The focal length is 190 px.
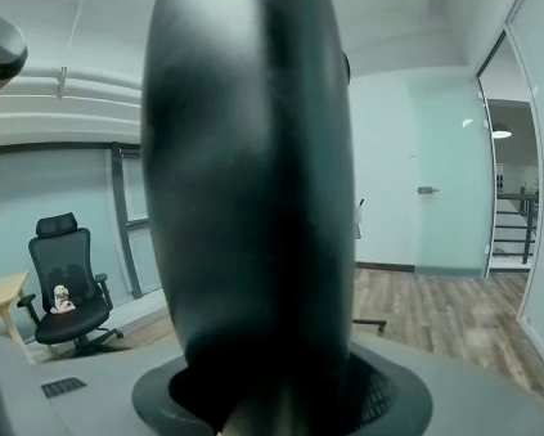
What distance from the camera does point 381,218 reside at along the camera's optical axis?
223.5 centimetres

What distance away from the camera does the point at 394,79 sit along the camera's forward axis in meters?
1.903

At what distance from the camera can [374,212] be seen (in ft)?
7.471

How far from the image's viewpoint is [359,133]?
2258 millimetres

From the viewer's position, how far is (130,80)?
47.20 inches

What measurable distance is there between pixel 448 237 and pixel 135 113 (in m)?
3.700

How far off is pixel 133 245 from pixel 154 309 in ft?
2.503

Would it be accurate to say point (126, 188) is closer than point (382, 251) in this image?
Yes

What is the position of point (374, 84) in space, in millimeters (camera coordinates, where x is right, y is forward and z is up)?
(1284, 2050, 1731)

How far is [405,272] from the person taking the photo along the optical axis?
6.948 feet

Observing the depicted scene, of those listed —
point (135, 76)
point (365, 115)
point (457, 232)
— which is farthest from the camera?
point (365, 115)

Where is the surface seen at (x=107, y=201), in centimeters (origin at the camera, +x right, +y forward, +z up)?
(-175.6, 174.1, 20.5)

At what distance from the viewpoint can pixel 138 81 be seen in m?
1.249

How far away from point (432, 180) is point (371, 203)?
31.22 inches

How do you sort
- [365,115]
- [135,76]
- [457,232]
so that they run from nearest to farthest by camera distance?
1. [135,76]
2. [457,232]
3. [365,115]

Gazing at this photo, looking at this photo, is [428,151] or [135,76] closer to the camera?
[135,76]

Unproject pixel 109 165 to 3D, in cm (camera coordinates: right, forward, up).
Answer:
(-175.3, 175.3, 59.6)

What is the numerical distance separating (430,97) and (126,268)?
399.5 cm

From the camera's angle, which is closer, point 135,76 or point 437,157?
point 135,76

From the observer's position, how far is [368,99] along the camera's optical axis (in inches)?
83.80

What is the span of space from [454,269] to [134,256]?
3788mm

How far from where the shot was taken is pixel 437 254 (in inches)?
73.63

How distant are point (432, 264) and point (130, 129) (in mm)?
3724
